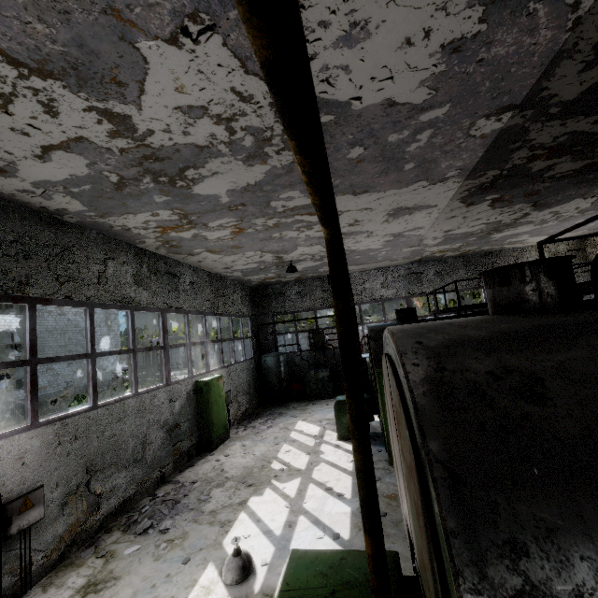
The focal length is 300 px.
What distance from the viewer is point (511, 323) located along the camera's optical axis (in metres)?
2.48

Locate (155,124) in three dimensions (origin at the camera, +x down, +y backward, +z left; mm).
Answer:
(-2441, -4188, 2009)

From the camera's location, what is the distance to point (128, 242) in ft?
28.0

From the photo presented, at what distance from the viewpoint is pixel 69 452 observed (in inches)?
240

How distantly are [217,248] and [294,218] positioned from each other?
3.23 m

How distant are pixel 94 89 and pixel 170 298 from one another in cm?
735

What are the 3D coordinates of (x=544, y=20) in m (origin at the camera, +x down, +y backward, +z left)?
(-3.10, -3.33, -2.73)

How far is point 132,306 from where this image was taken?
8422 mm

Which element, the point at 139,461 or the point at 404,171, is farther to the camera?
the point at 139,461

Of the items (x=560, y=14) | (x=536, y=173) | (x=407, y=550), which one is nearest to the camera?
(x=560, y=14)

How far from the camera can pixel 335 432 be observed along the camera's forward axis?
435 inches

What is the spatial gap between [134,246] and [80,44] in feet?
21.1

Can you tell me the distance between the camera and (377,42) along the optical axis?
11.0 feet

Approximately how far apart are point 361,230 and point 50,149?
7.98 m

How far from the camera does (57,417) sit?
6004mm

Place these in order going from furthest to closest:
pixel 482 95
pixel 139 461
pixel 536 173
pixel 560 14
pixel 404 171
pixel 139 461
pixel 536 173
pixel 404 171
pixel 482 95
pixel 560 14

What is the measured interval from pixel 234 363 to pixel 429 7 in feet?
45.1

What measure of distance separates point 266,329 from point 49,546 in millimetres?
13394

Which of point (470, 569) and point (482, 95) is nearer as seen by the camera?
point (470, 569)

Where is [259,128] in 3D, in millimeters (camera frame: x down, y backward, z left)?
(-2573, -4512, 599)

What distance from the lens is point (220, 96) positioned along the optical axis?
384 centimetres

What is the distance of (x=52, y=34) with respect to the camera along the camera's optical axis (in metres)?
2.87

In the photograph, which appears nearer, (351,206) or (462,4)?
(462,4)
